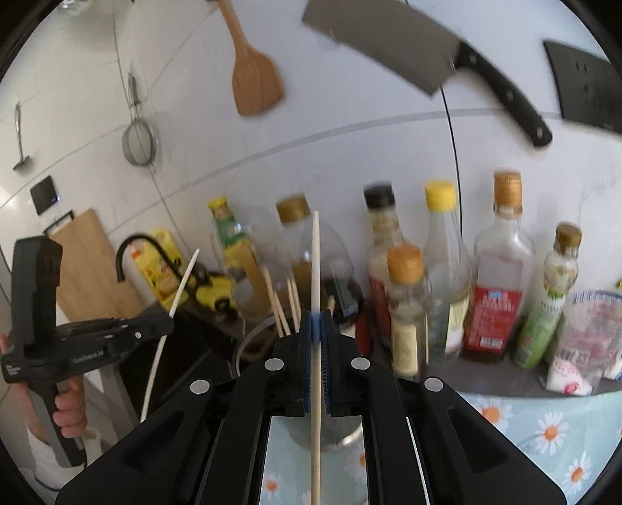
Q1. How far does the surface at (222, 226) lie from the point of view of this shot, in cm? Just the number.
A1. 41.7

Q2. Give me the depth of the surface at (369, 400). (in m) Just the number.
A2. 0.062

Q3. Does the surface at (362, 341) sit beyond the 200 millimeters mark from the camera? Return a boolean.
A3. True

